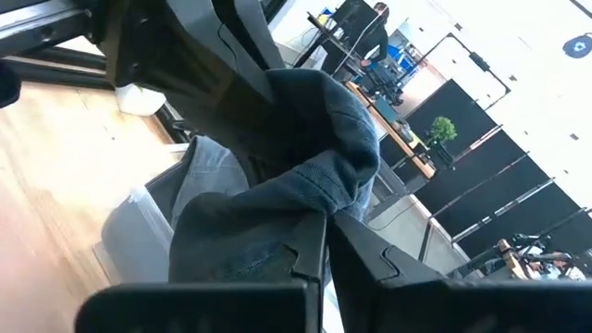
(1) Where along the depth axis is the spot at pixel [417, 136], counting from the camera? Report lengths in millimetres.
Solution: 3182 mm
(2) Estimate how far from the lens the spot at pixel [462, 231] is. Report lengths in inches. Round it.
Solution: 187 in
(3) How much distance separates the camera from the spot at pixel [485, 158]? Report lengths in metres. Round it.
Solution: 4.34 m
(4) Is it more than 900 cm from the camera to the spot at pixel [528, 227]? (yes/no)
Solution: No
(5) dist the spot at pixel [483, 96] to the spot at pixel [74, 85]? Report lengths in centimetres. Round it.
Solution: 424 cm
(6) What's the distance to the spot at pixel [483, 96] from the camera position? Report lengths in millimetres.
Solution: 3713 mm
